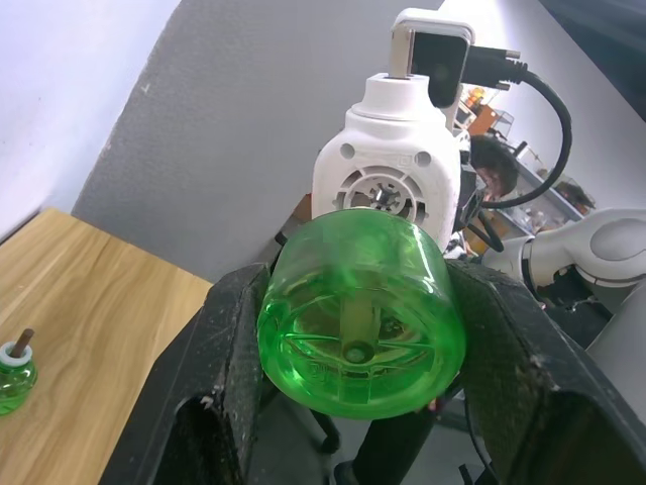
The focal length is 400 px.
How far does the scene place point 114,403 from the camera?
34.1 centimetres

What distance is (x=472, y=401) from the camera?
0.08m

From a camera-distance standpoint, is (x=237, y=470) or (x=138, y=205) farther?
(x=138, y=205)

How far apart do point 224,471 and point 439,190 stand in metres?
0.10

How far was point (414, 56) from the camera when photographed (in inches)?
7.87

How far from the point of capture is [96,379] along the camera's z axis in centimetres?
35.1

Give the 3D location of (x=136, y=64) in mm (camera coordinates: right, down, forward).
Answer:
(-290, -279, 615)

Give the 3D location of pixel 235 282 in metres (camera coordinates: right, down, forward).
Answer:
(-0.019, 0.008, 0.085)

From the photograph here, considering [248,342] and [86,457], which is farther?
[86,457]

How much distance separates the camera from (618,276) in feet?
0.92

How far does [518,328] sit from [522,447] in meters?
0.02

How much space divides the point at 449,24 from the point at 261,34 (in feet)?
1.74

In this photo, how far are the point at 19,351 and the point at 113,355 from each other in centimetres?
8.8

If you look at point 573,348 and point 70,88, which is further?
point 70,88

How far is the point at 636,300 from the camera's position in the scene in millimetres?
272

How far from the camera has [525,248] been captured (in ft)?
1.11

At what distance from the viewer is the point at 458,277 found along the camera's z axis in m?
0.09

